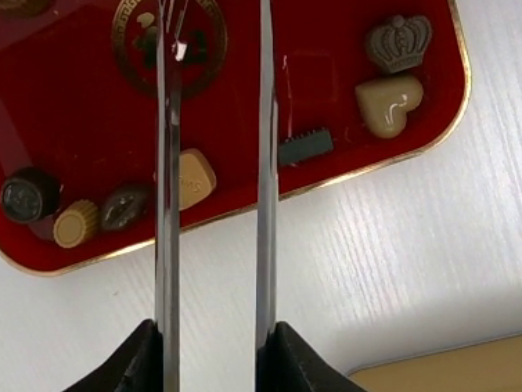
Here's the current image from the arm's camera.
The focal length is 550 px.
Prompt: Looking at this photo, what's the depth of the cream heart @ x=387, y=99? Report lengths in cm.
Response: ~23.7 cm.

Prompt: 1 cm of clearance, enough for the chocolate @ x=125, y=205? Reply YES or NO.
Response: NO.

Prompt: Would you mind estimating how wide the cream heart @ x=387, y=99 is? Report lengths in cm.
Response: ~2.6 cm.

